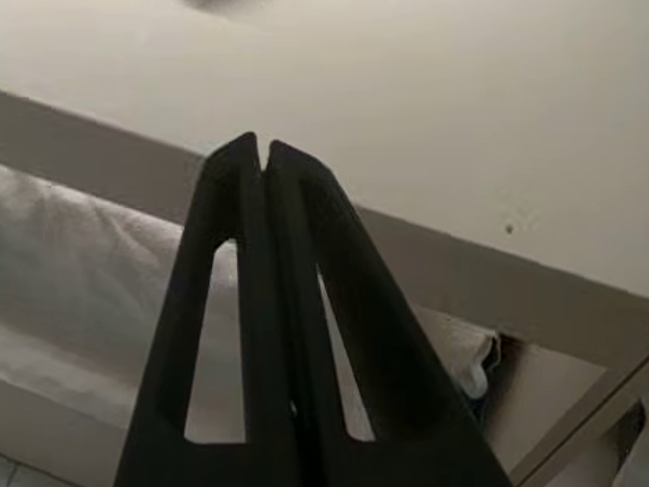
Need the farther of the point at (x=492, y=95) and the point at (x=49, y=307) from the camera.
The point at (x=49, y=307).
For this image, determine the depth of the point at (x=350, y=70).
Depth: 633 millimeters.
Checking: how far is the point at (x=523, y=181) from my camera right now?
Estimated at 600 millimeters.
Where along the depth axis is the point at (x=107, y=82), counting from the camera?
It's about 593 millimeters away.
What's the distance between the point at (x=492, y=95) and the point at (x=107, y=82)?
Roughly 265 millimeters.
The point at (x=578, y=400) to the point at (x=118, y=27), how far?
435 millimeters or so.
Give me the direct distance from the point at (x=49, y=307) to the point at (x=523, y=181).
Looks like 593 millimeters.
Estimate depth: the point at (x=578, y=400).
It's about 704 millimeters away.
